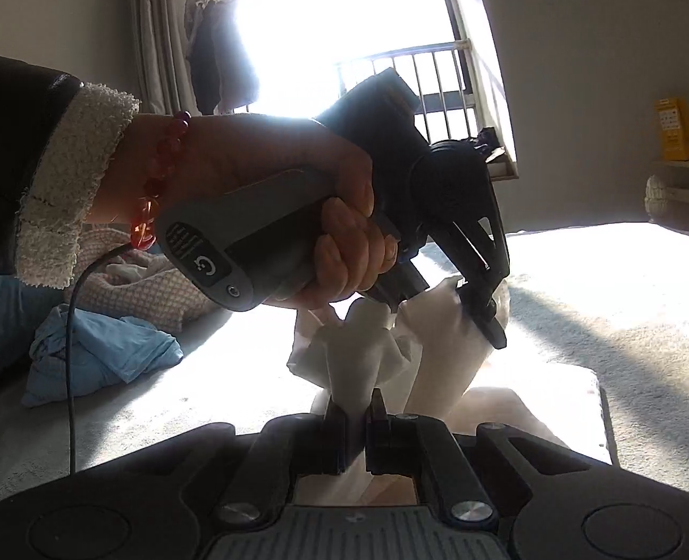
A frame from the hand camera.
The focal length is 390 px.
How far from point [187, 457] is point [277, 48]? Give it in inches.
101 inches
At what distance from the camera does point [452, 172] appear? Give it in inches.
8 inches
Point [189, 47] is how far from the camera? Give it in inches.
69 inches
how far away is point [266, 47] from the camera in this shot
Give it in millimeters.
2137 millimeters
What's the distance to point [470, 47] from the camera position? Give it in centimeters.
191 centimeters
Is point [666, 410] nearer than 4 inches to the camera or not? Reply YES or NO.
NO
